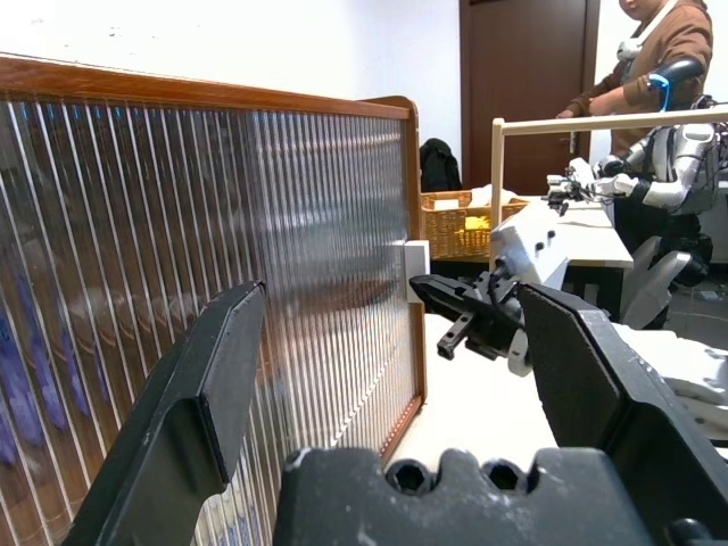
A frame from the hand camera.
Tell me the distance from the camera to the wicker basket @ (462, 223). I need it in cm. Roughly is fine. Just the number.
111

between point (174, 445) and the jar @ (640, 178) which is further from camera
Not in this picture.

